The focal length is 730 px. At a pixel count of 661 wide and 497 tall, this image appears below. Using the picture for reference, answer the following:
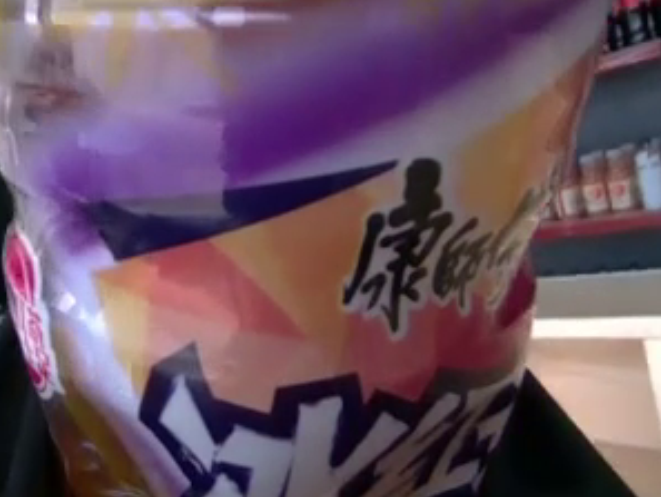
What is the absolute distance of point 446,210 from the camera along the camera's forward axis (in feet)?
0.219

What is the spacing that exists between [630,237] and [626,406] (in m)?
1.763

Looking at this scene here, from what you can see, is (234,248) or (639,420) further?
(639,420)

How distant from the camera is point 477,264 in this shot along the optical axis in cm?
7.1

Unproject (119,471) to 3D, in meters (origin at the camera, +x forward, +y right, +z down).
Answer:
(0.073, -0.022, 0.023)

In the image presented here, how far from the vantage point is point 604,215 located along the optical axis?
2278 millimetres

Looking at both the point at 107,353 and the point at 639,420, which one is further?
the point at 639,420

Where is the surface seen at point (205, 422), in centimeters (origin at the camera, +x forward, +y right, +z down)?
(6.8, -1.2, 1.7)

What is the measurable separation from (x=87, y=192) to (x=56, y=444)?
1.29 inches

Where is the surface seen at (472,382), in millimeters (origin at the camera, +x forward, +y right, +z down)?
(76, 14, 13)

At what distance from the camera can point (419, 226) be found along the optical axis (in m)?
0.066

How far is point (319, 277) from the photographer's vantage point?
0.064 meters

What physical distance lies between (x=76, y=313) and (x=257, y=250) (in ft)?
0.062

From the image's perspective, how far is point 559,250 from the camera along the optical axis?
2.586m

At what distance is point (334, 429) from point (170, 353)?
17 millimetres

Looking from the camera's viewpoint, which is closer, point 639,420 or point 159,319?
point 159,319

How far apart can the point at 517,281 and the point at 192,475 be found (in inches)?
1.46

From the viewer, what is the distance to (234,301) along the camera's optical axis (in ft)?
0.211

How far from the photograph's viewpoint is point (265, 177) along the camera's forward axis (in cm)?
6.1

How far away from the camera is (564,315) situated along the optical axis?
2.283ft
